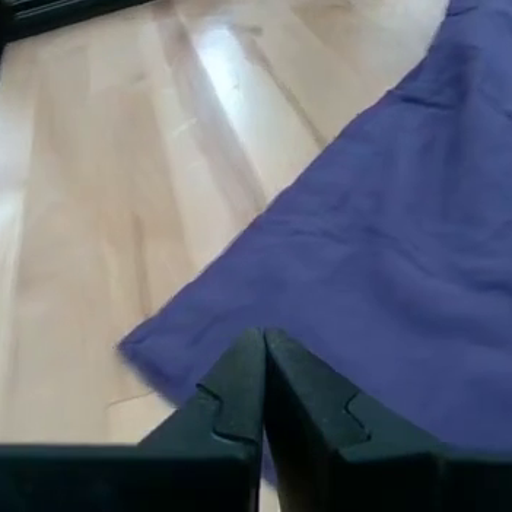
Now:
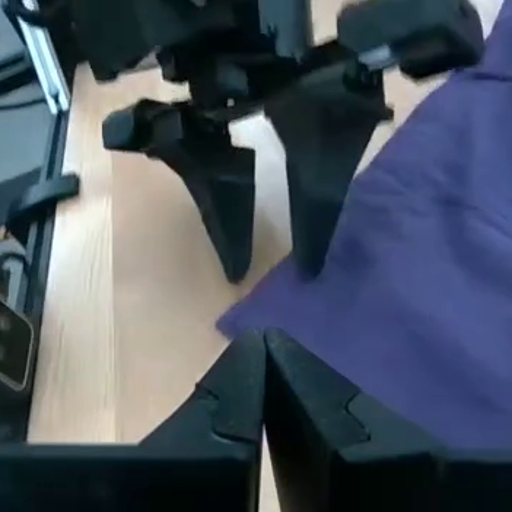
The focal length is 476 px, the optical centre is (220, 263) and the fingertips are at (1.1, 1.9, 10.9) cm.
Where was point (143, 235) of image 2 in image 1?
[54, 240]
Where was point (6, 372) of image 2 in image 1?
out of view
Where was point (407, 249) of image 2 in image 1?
[320, 278]
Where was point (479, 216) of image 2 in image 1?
[396, 247]
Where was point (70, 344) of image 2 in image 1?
out of view
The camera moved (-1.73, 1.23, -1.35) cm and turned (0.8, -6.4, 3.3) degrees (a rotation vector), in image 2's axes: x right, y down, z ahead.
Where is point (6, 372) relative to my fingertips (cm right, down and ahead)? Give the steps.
In image 1: out of view, so can't triangulate
Depth ≈ 21.3 cm
Right of the camera = (x - centre x) × depth / focal length = (6 - 220) × 21.3 / 476 = -9.6 cm
Down from the camera = (y - centre y) × depth / focal length = (372 - 263) × 21.3 / 476 = 4.9 cm
Offset = (right, down, depth) - fingertips = (-9.6, 4.9, 21.3) - (1.1, 1.9, 10.9) = (-10.7, 3.0, 10.4) cm
Would the fingertips close on that exact spot? no
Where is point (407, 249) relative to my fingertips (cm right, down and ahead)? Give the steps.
In image 1: (320, 278)
Lens distortion: small
With the camera's turn undone = (320, 278) rotated by (-0.8, 6.4, -3.3) degrees = (378, 278)
Disparity in x = 378 - 407 = -29 px
Pixels from centre = 378 - 220 = 158 px
Depth = (focal length × move right - pixels from centre × move ahead) / disparity = (476 × (-1.73) - 158 × (-1.35)) / (-29) = (-823.48 - (-213.3)) / (-29) = -610.18 / (-29) = 21.0 cm
Right of the camera = (x - centre x) × depth / focal length = (407 - 220) × 21.0 / 476 = 8.2 cm
Down from the camera = (y - centre y) × depth / focal length = (249 - 263) × 21.0 / 476 = -0.6 cm
Offset = (right, down, depth) - fingertips = (8.2, -0.6, 21.0) - (1.1, 1.9, 10.9) = (7.1, -2.5, 10.1) cm
Would the fingertips close on that exact spot? no
